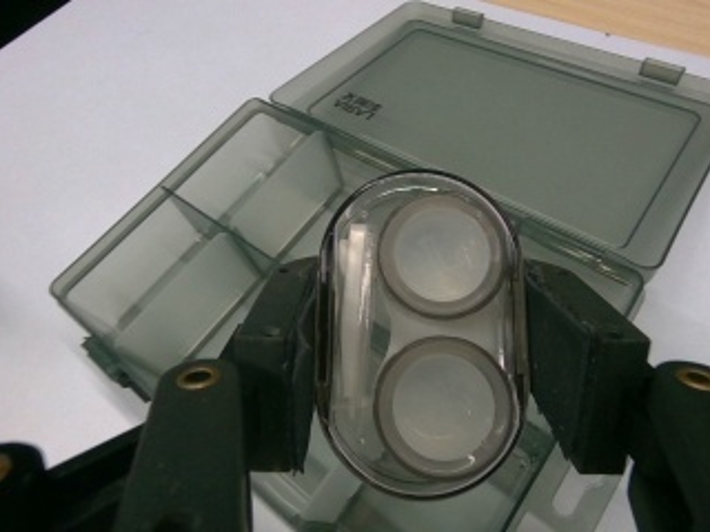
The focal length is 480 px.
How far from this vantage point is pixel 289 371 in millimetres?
69

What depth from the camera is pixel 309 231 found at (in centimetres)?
24.3

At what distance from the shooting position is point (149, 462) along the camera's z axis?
0.171ft

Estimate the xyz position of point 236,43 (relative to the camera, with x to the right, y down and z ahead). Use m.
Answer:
(-0.083, -0.156, 0.340)

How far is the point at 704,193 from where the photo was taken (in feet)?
0.69

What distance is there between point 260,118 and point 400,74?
0.09m

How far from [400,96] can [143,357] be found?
18.8 centimetres

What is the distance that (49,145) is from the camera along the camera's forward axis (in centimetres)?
32.2

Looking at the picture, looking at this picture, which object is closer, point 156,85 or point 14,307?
point 14,307

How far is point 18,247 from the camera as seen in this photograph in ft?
0.92

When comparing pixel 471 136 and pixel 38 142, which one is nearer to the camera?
pixel 471 136

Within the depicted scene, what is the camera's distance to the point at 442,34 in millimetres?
296

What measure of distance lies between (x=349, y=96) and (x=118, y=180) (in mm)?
146

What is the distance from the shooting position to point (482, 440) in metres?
0.08

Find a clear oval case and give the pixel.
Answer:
(418, 333)

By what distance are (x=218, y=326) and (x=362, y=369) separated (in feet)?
0.52

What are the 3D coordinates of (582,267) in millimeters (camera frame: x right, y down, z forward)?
(84, 0, 173)

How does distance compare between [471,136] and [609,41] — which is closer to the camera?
[471,136]
